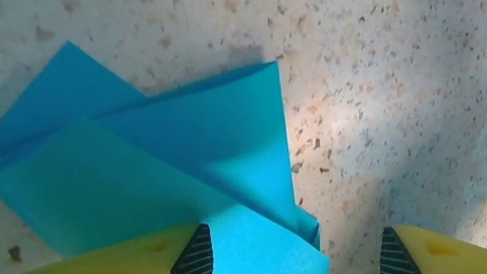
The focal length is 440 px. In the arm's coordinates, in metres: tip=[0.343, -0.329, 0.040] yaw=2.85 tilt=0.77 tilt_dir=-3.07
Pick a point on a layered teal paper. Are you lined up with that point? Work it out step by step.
Layered teal paper: pixel (102, 164)
Spot straight below the gripper: (234, 205)
Gap right in the image ≈ -0.030 m
Gap up in the image ≈ 0.018 m
Image right, in the arm's axes = (cos(yaw), sin(yaw)) = (cos(2.85), sin(2.85)) = (-0.958, 0.287)
Image up, in the arm's axes = (-sin(yaw), cos(yaw)) = (-0.287, -0.958)
Move = gap right × image right + gap up × image up = -0.030 × (-0.958, 0.287) + 0.018 × (-0.287, -0.958) = (0.024, -0.026) m
Goal = tip + move = (0.343, -0.329) + (0.024, -0.026) = (0.367, -0.355) m
Length of the move = √(0.024² + (-0.026)²) = 0.035 m
Lined up (within 0.02 m)? 0.035 ≥ 0.02, so no
